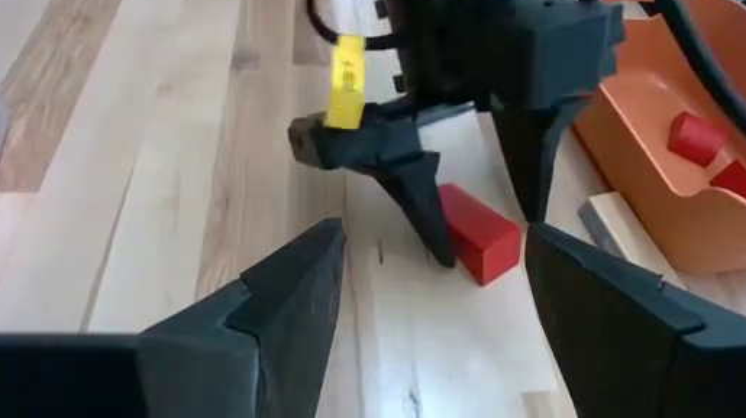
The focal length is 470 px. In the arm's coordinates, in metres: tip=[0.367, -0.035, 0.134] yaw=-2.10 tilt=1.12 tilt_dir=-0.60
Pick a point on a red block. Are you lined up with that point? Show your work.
Red block: pixel (477, 235)
Where the gripper would land if lowered vertically: (370, 413)
Offset right in the image: about 0.051 m
Offset up in the image: about 0.083 m
Image right, in the arm's axes = (cos(yaw), sin(yaw)) = (cos(-2.10), sin(-2.10)) = (-0.505, -0.863)
Image up, in the arm's axes = (-sin(yaw), cos(yaw)) = (0.863, -0.505)
Move = offset right * image right + offset up * image up = 0.051 * (-0.505, -0.863) + 0.083 * (0.863, -0.505) = (0.046, -0.086) m
New position = tip + move = (0.367, -0.035) + (0.046, -0.086) = (0.413, -0.121) m
Distance to move = sqrt(0.046^2 + (-0.086)^2) = 0.098 m
Lined up (within 0.02 m)? 0.098 >= 0.02, so no
